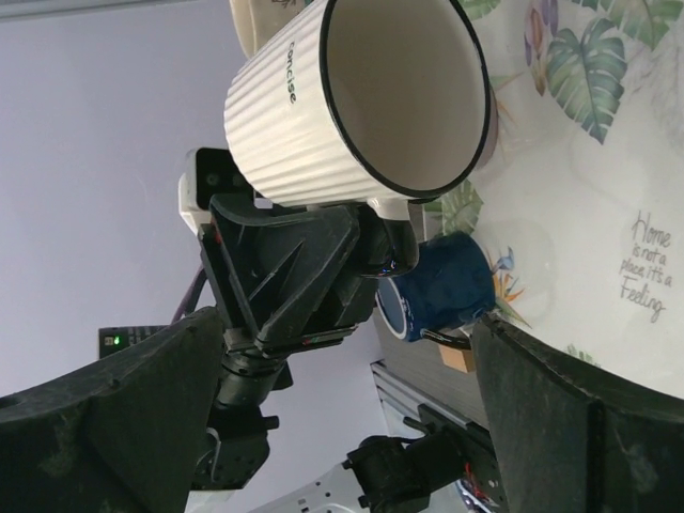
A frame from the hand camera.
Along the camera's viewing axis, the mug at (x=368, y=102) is 0.204 m out.
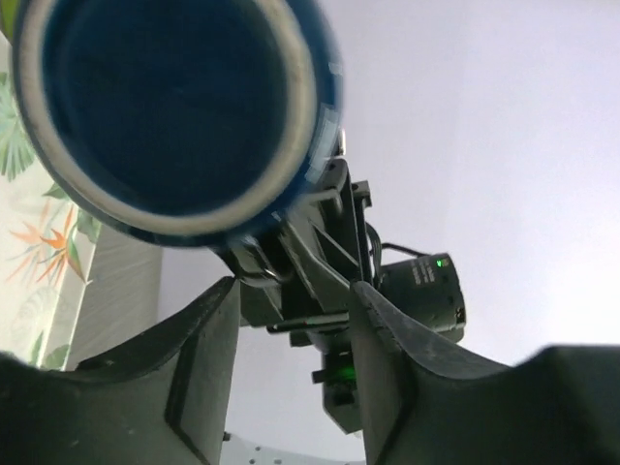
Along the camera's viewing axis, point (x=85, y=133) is 0.108 m out.
